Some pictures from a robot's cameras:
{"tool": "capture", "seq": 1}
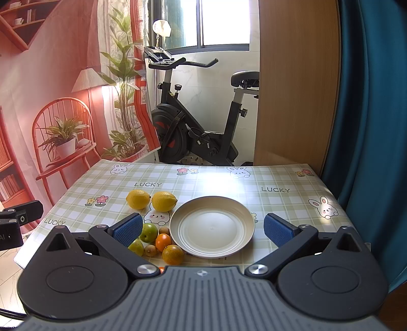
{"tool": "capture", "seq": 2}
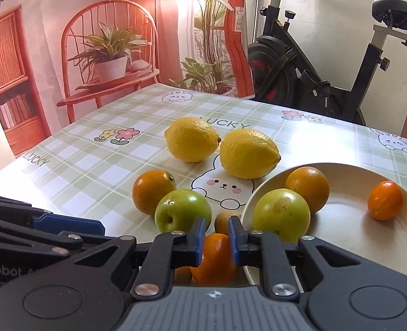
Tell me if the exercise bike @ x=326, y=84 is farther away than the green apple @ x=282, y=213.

Yes

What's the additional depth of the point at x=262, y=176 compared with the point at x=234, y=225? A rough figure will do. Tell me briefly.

0.13 m, approximately.

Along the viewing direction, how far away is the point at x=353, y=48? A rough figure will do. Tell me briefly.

Roughly 0.92 m from the viewpoint.

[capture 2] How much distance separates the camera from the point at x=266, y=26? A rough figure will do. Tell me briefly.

Approximately 1.02 m.

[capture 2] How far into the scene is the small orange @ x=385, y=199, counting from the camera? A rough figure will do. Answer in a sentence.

I'd estimate 0.16 m.

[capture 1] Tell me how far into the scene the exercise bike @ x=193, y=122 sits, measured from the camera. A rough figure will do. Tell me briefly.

Estimated at 1.27 m.

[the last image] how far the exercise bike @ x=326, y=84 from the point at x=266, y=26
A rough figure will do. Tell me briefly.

Best guess: 0.53 m.

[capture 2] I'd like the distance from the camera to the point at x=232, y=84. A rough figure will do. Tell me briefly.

Close to 1.13 m.

